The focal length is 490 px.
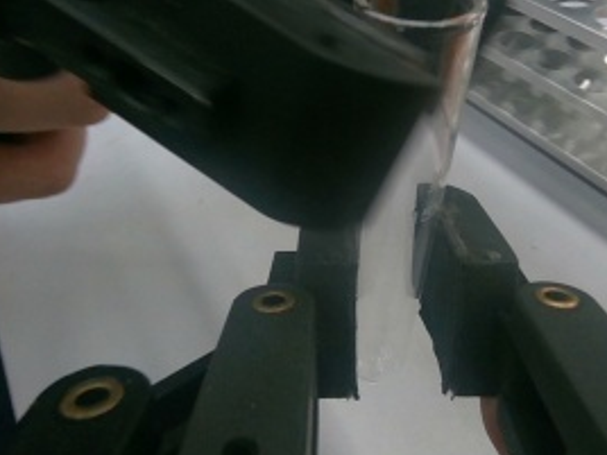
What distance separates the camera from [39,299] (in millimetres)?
224

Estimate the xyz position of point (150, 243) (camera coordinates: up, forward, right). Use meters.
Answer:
(-0.007, 0.237, -0.070)

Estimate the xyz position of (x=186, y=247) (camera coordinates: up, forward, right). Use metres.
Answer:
(-0.009, 0.233, -0.053)

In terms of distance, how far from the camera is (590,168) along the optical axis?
22.1 cm

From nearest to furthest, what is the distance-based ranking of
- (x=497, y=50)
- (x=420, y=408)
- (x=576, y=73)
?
(x=420, y=408) < (x=576, y=73) < (x=497, y=50)

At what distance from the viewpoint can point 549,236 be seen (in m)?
0.213

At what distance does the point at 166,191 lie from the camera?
259mm

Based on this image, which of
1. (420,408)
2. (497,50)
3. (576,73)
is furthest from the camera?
(497,50)

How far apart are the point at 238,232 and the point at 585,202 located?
6.51 inches

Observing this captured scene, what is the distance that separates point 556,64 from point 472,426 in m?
0.163

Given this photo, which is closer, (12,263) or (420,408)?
(420,408)

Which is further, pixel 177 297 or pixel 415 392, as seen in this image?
pixel 177 297

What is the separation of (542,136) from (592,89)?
0.039 m

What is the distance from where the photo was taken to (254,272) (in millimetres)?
219

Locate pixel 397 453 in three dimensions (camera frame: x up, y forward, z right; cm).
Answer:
(-7.7, 16.4, 3.2)

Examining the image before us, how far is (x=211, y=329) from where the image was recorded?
204 mm

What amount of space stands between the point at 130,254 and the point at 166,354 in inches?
2.25

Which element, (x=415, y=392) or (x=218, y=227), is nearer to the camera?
(x=415, y=392)

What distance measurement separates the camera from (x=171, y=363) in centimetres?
19.6

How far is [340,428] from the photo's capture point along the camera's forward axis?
0.172m

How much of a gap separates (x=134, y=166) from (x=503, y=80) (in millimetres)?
200

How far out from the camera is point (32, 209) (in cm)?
26.1

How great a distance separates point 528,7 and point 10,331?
261 mm
